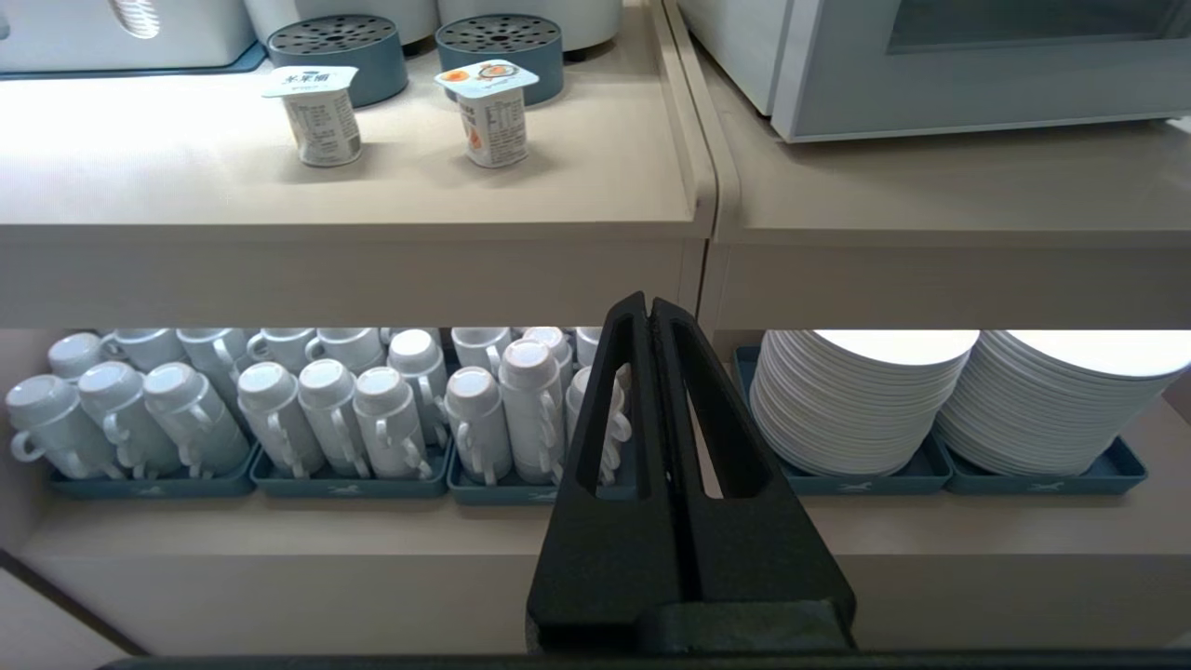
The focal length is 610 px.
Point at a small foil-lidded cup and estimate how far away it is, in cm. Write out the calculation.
Position in the image: (486, 85)
Endpoints: (480, 62), (521, 159)
Size in the image = √((521 − 480)² + (159 − 62)²) = 105 px
Real size ≈ 7.9 cm
Depth = focal length × real size / size in the image = 610 × 7.9 / 105 = 45.9 cm
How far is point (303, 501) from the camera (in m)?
0.835
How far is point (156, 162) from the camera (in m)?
0.492
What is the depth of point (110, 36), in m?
0.615
